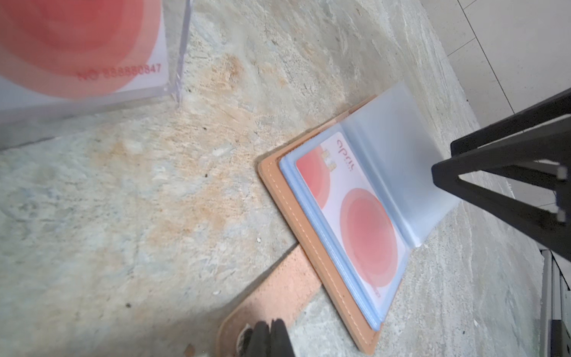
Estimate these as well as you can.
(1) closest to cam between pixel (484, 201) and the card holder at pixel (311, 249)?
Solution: The card holder at pixel (311, 249)
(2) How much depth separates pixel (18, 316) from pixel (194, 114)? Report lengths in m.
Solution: About 0.051 m
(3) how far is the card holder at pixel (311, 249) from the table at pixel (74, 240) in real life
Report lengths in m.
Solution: About 0.090 m
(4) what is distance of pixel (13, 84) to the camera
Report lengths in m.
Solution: About 0.067 m
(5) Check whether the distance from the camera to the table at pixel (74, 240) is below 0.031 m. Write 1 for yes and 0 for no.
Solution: 0
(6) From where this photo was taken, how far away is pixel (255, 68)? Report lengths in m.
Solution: About 0.147 m
